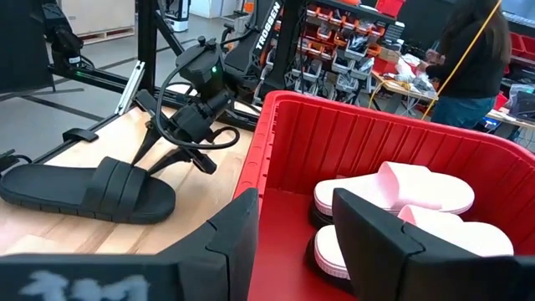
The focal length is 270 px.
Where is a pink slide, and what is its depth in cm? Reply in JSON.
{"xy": [404, 184], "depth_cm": 44.0}
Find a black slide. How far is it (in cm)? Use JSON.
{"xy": [112, 192], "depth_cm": 38.4}
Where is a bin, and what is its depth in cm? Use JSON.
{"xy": [323, 139], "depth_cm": 51.0}
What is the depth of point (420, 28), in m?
3.93
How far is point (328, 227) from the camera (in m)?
0.40
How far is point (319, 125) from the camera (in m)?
0.50
